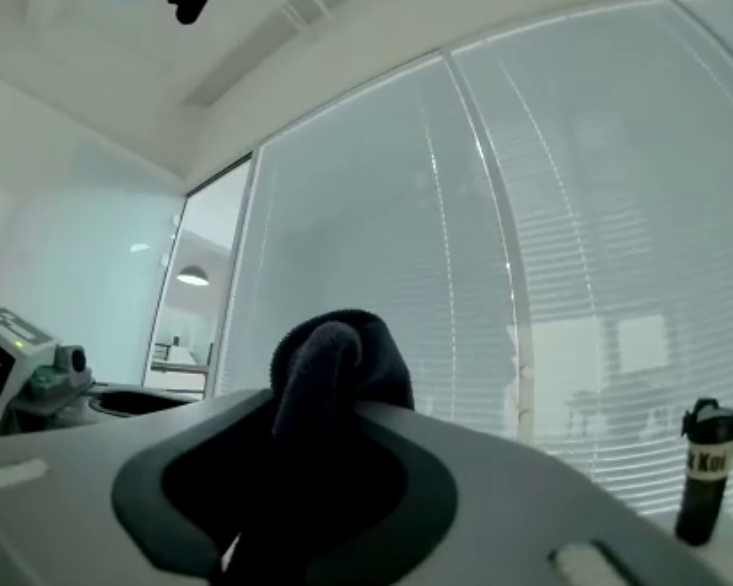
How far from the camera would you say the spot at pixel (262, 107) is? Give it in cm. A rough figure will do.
134
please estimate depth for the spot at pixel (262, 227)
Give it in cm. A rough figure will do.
109
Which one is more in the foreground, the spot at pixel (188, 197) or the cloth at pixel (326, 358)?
cloth at pixel (326, 358)
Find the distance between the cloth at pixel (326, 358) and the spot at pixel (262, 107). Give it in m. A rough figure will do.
1.82
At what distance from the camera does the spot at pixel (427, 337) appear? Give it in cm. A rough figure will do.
70
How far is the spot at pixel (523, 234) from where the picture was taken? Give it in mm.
638
